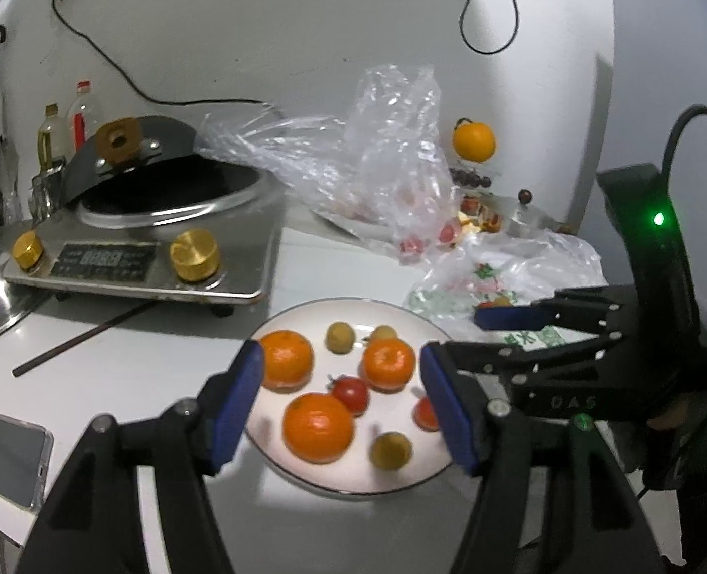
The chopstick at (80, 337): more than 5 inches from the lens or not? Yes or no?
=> yes
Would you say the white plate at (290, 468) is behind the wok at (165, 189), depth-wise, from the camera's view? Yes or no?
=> no
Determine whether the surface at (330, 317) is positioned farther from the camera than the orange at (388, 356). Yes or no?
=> yes
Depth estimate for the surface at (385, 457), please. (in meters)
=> Somewhere near 0.167 meters.
